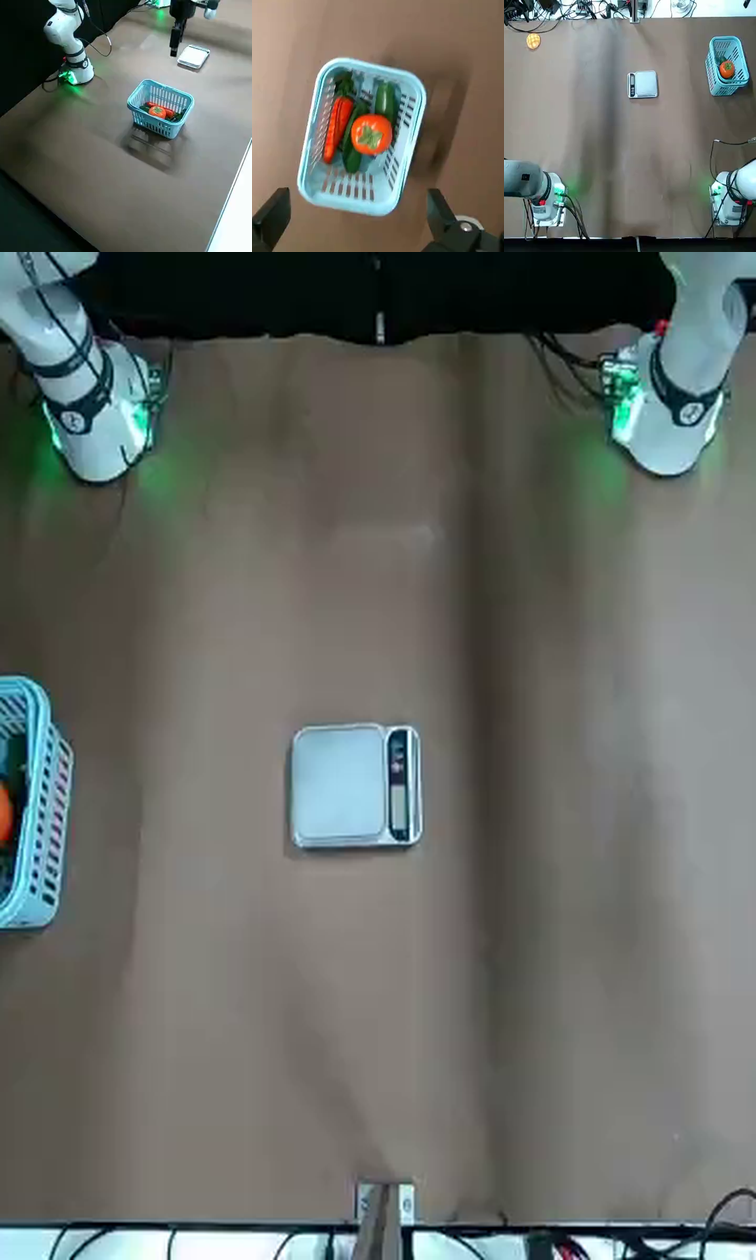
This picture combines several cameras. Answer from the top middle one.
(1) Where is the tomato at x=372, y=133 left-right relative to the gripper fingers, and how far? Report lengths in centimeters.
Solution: Right: 0.5 cm
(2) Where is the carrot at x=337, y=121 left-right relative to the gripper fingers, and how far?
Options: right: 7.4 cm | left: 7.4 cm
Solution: left: 7.4 cm
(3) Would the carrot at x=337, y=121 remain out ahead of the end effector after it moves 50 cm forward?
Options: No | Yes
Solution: No
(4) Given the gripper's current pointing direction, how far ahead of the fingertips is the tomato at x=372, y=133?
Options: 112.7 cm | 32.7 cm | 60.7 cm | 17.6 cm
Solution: 32.7 cm
